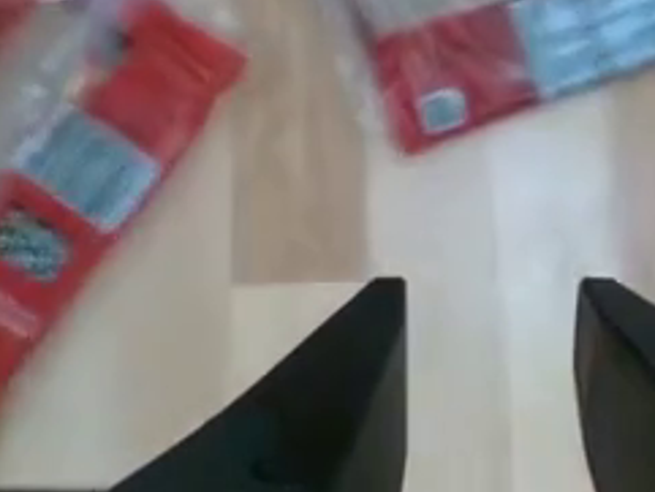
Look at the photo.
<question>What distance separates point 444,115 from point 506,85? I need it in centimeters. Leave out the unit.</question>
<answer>2.5</answer>
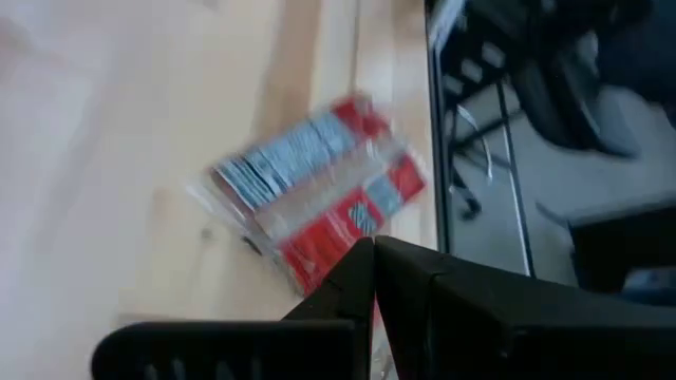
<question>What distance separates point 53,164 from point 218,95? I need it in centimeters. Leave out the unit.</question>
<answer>10.9</answer>
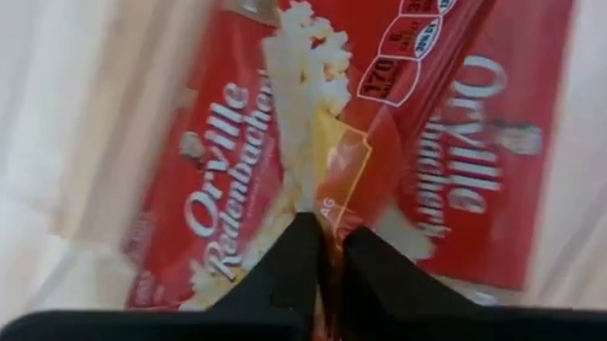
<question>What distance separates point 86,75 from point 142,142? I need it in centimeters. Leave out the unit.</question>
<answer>5.0</answer>
